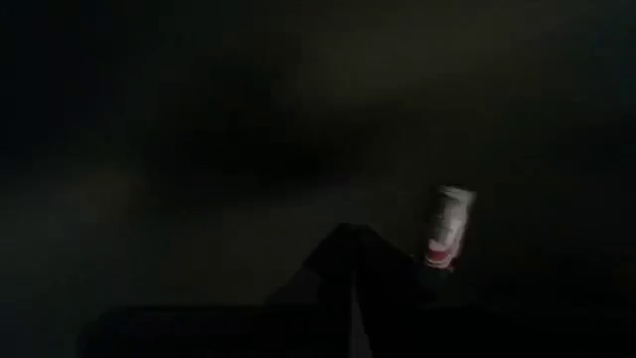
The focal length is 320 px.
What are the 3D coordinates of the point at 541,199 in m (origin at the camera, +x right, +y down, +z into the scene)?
(0.116, 0.009, 0.168)

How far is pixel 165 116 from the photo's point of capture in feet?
0.404

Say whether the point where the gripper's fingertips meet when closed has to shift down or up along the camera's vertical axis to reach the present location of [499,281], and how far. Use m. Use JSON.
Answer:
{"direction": "down", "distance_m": 0.037}

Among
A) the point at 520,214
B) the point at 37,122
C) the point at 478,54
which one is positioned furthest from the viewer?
the point at 520,214

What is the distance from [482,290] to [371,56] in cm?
14.2

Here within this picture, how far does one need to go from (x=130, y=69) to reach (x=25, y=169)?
54 millimetres

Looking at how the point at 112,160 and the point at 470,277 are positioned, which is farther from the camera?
the point at 470,277

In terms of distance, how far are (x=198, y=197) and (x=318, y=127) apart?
5.8 centimetres

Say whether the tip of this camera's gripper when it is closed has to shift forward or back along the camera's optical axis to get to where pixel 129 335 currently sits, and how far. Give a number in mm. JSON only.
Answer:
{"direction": "back", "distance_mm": 74}

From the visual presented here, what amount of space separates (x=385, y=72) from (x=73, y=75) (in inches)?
4.64

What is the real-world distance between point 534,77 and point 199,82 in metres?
0.150

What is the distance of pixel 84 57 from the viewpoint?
112 millimetres

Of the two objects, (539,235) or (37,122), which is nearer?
(37,122)

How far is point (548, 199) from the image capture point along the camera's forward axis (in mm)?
169

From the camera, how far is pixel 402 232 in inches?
6.37

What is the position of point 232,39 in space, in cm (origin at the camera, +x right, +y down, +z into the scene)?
(-3.3, -5.4, 12.0)

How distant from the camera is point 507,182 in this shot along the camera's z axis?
0.162m

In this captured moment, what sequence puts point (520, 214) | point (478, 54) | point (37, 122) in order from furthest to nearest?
point (520, 214), point (478, 54), point (37, 122)

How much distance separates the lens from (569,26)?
0.146 metres

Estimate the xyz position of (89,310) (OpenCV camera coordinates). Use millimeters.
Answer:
(-100, 56, 138)

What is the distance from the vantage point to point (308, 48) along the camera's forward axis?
0.417 ft

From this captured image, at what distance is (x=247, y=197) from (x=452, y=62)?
0.107m

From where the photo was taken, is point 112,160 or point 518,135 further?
point 518,135

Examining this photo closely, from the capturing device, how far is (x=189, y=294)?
0.478ft

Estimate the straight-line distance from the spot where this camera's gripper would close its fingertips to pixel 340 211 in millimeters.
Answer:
40

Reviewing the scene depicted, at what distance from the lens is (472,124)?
0.151 m

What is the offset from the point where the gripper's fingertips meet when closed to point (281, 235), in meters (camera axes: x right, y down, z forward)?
(-0.028, 0.005, 0.037)
